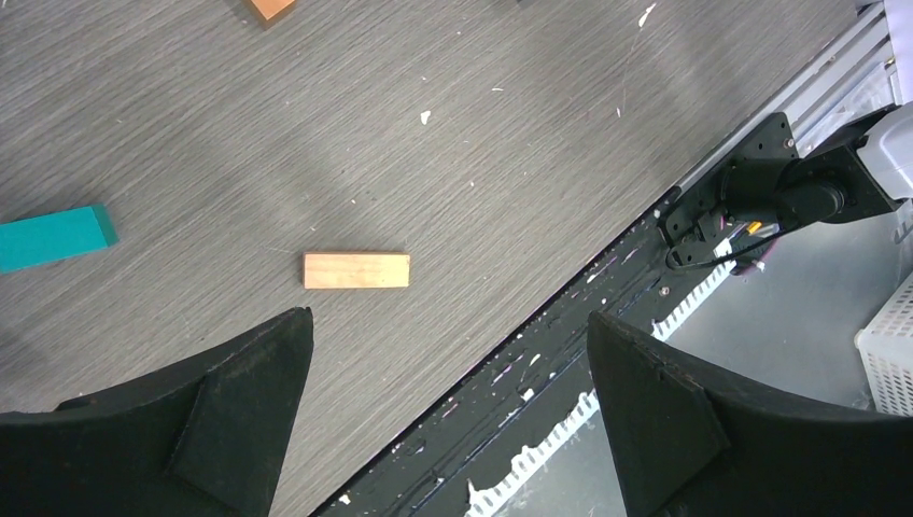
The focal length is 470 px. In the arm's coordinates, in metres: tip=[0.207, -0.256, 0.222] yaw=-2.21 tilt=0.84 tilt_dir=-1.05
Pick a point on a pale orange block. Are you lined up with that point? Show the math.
Pale orange block: at (334, 269)
Spot straight below the gripper: (339, 256)
Error right in the picture ~ -0.003 m
Error up in the picture ~ -0.009 m
Picture right, in the arm's axes = (cos(yaw), sin(yaw)) = (cos(-2.21), sin(-2.21)) = (-0.597, -0.803)
Picture up, in the arm's axes = (-sin(yaw), cos(yaw)) = (0.803, -0.597)
Move = error right * picture right + error up * picture up = -0.003 * (-0.597, -0.803) + (-0.009) * (0.803, -0.597) = (-0.005, 0.008) m
New position = tip + move = (0.207, -0.256) + (-0.005, 0.008) = (0.202, -0.248) m
Distance to move = sqrt((-0.005)**2 + 0.008**2) = 0.009 m
Lined up (within 0.02 m)? 0.009 < 0.02, so yes
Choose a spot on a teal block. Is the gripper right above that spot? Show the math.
Teal block: at (52, 237)
Spot straight below the gripper: (339, 256)
Error right in the picture ~ -0.155 m
Error up in the picture ~ 0.019 m
Picture right, in the arm's axes = (cos(yaw), sin(yaw)) = (cos(-2.21), sin(-2.21)) = (-0.597, -0.803)
Picture up, in the arm's axes = (-sin(yaw), cos(yaw)) = (0.803, -0.597)
Move = error right * picture right + error up * picture up = -0.155 * (-0.597, -0.803) + 0.019 * (0.803, -0.597) = (0.108, 0.113) m
New position = tip + move = (0.207, -0.256) + (0.108, 0.113) = (0.315, -0.143) m
Distance to move = sqrt(0.108**2 + 0.113**2) = 0.156 m
Lined up (within 0.02 m)? 0.156 >= 0.02, so no
